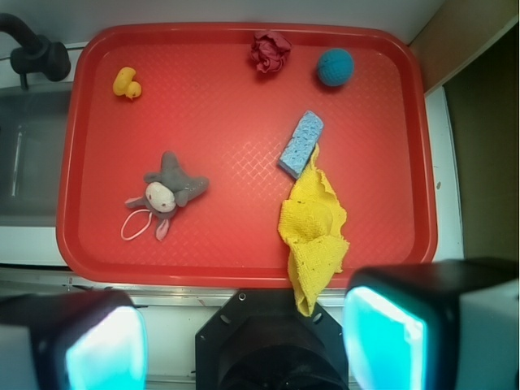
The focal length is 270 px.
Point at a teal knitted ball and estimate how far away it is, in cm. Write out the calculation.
Position in the image: (335, 67)
Edges: (335, 48), (335, 86)
Apparent size = 86 - 48 = 38 px
Actual size ≈ 4.2 cm
Distance = focal length * actual size / apparent size = 270 * 4.2 / 38 = 29.8 cm
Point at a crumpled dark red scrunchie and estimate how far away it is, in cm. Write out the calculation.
Position in the image: (270, 49)
Edges: (265, 73), (275, 32)
Apparent size = sqrt((275 - 265)^2 + (73 - 32)^2) = 42 px
Actual size ≈ 4.4 cm
Distance = focal length * actual size / apparent size = 270 * 4.4 / 42 = 28.3 cm
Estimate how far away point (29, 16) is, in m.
0.29
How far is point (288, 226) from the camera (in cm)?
29.0
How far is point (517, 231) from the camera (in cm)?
24.9
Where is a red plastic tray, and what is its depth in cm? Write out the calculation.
Position in the image: (244, 269)
Edges: (63, 156), (431, 156)
Apparent size = 431 - 63 = 368 px
Actual size ≈ 42.2 cm
Distance = focal length * actual size / apparent size = 270 * 42.2 / 368 = 31.0 cm
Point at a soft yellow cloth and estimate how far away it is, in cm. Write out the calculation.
Position in the image: (313, 231)
Edges: (281, 238), (344, 223)
Apparent size = sqrt((344 - 281)^2 + (238 - 223)^2) = 65 px
Actual size ≈ 7.3 cm
Distance = focal length * actual size / apparent size = 270 * 7.3 / 65 = 30.3 cm
